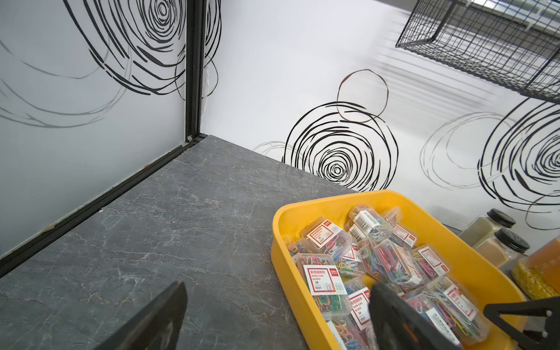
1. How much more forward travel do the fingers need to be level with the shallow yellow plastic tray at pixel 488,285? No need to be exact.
Approximately 16 centimeters
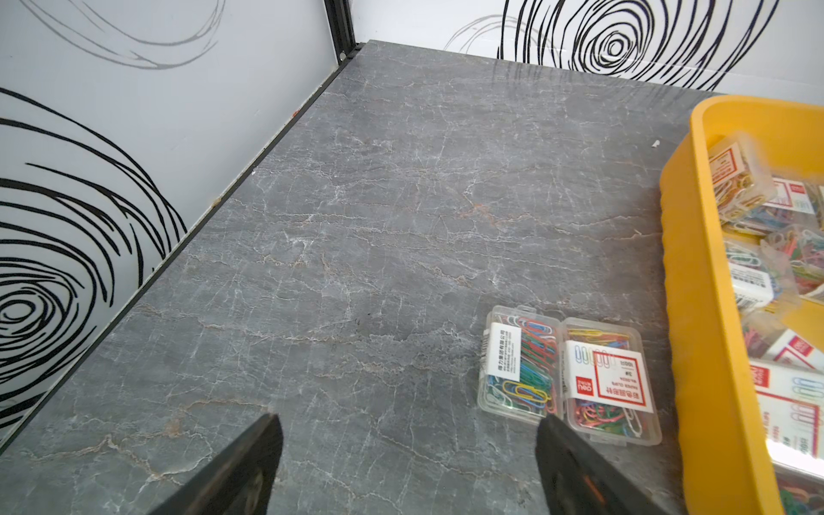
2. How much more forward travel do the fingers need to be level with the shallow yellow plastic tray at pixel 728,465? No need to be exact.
Approximately 2 centimeters
